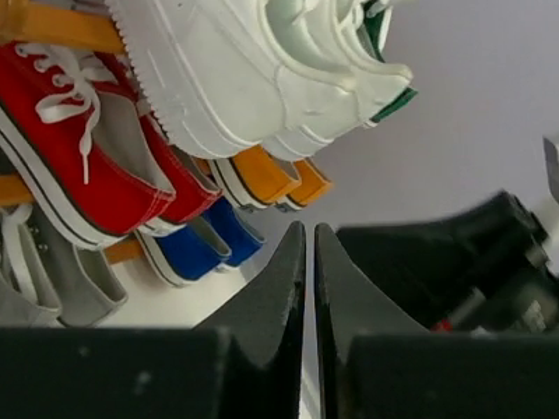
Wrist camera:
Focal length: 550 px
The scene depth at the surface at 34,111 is 38cm.
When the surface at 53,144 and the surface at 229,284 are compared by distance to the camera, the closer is the surface at 53,144.
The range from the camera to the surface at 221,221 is 69cm.
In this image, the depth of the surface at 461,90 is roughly 72cm.
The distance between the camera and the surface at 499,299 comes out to 33cm.
